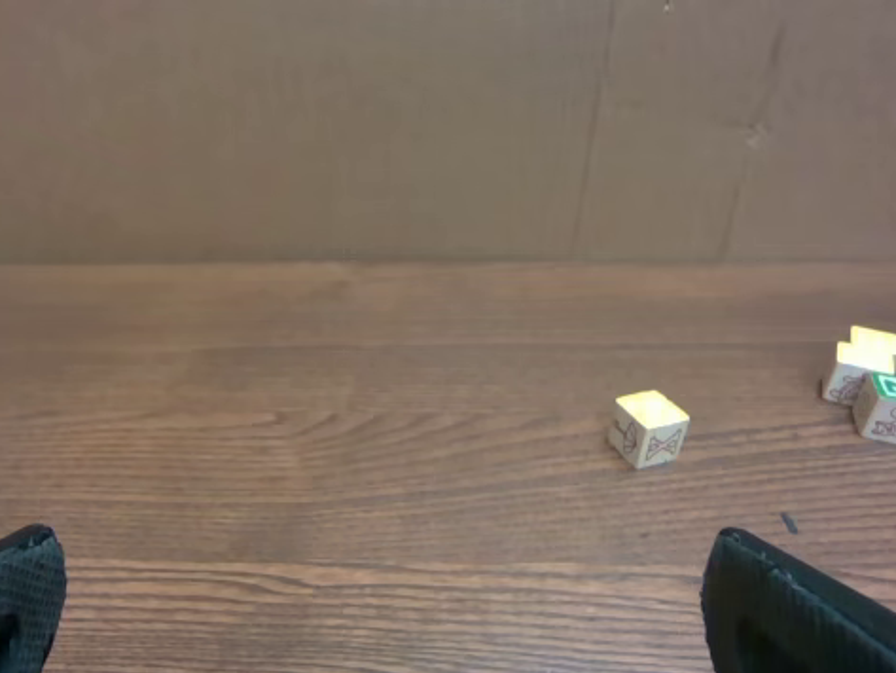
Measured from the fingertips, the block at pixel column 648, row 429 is 29 centimetres away.
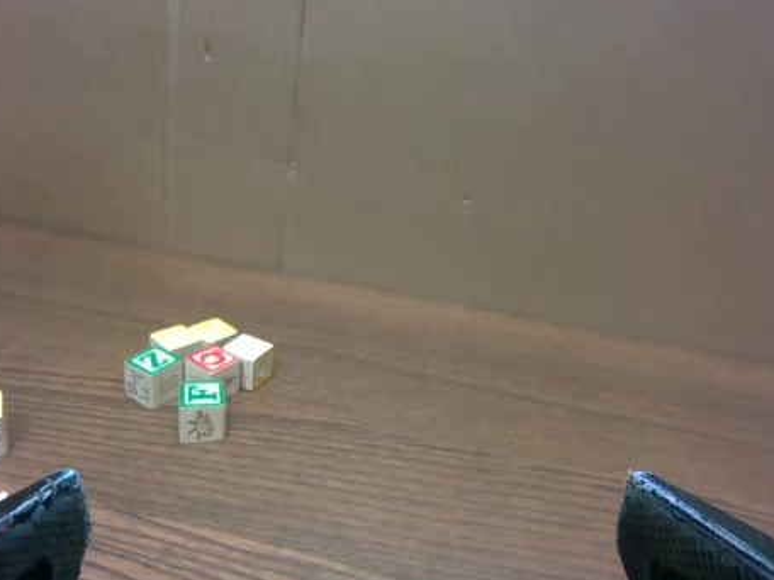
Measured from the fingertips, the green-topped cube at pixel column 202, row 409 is 30 centimetres away.
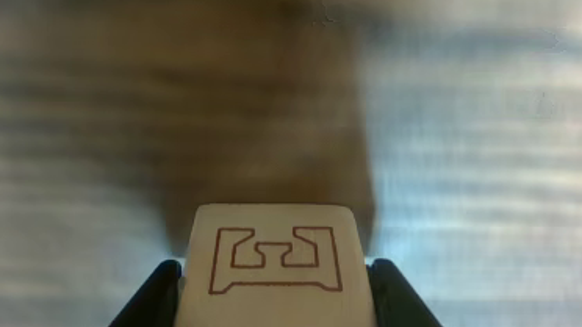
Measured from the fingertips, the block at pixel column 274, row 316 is 2 centimetres away.
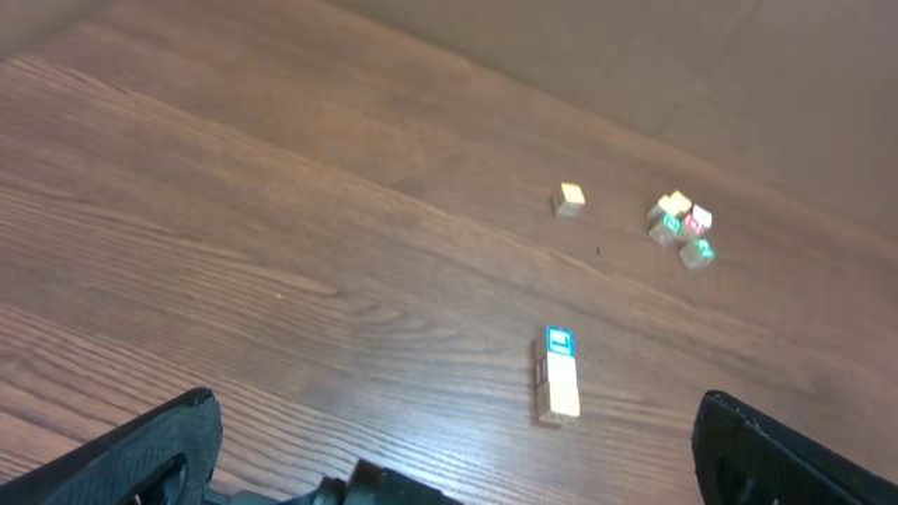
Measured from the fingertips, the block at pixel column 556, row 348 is 41 centimetres away.
